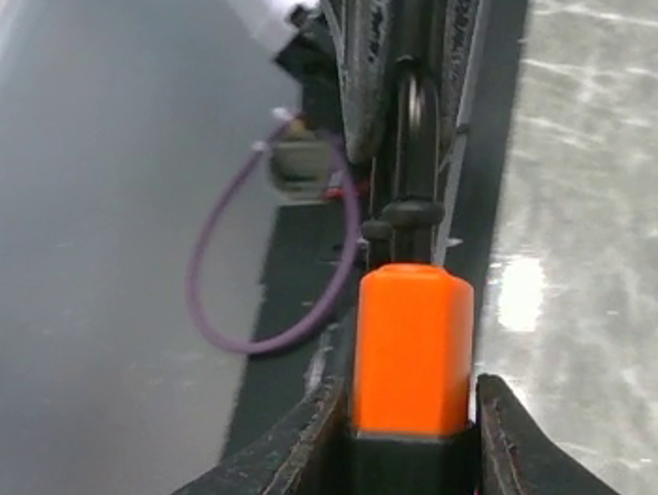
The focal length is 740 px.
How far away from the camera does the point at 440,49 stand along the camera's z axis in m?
0.13

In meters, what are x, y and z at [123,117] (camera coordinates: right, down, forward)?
(-0.179, -0.113, 0.695)

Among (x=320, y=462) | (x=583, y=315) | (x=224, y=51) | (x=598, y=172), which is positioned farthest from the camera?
(x=224, y=51)

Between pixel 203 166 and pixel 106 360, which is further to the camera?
pixel 203 166

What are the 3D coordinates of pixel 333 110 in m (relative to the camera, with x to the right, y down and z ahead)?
(0.004, -0.084, 0.466)

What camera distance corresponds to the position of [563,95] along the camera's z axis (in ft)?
1.73

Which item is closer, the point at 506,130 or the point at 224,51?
the point at 506,130

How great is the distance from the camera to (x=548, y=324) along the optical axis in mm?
445

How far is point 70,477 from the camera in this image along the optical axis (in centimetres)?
52.5

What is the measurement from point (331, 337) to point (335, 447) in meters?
0.38

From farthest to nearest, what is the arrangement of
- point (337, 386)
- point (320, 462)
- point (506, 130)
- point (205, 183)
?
1. point (205, 183)
2. point (506, 130)
3. point (337, 386)
4. point (320, 462)

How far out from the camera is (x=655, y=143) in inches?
18.79

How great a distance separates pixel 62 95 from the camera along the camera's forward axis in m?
0.74

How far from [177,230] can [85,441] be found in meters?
0.17

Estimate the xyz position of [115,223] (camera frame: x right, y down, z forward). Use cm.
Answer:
(-17.0, -1.8, 63.1)

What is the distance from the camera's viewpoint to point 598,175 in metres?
0.48

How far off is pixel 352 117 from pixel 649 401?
33.6cm

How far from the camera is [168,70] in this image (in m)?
0.70

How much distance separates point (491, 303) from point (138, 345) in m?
0.26

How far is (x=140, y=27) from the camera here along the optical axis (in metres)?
0.75

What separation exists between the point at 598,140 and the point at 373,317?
1.406ft

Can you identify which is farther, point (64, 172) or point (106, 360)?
point (64, 172)

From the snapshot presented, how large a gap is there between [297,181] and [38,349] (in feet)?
0.78
